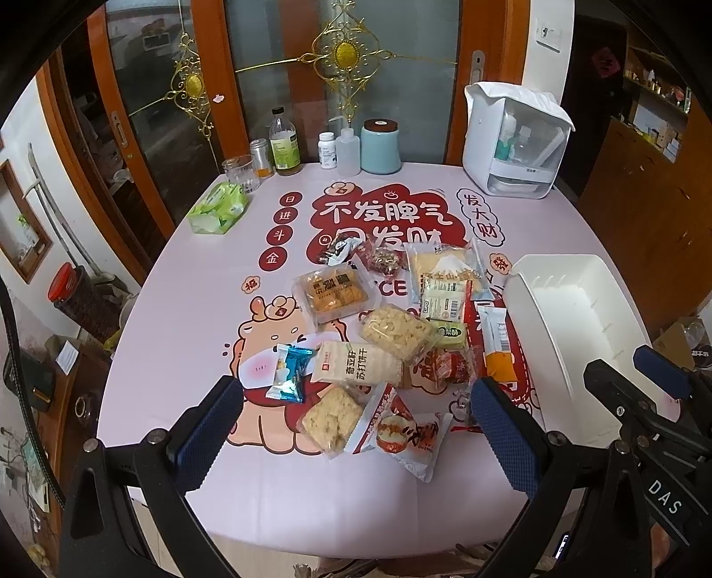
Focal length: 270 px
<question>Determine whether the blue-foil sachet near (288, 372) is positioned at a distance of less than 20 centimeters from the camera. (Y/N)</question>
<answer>N.</answer>
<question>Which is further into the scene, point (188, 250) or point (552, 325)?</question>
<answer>point (188, 250)</answer>
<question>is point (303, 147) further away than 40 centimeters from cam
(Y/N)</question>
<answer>Y.</answer>
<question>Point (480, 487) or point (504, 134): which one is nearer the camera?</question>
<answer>point (480, 487)</answer>
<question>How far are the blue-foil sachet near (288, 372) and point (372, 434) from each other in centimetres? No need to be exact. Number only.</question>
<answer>14</answer>
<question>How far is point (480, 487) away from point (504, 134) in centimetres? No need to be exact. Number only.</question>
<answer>72</answer>
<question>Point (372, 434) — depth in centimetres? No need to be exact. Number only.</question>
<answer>27</answer>
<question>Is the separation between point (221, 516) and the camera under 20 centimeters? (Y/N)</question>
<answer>N.</answer>
